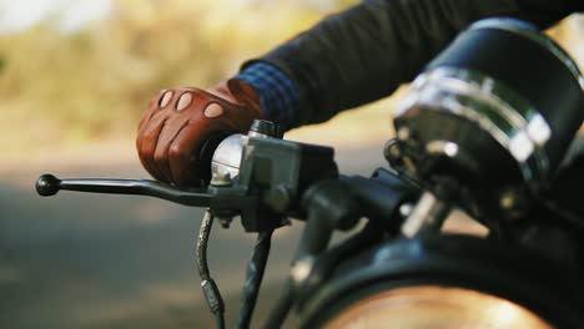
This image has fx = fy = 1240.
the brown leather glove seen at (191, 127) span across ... 12.1 cm
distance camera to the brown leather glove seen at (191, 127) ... 111.0 cm
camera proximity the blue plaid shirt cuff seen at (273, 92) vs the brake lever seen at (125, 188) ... the brake lever
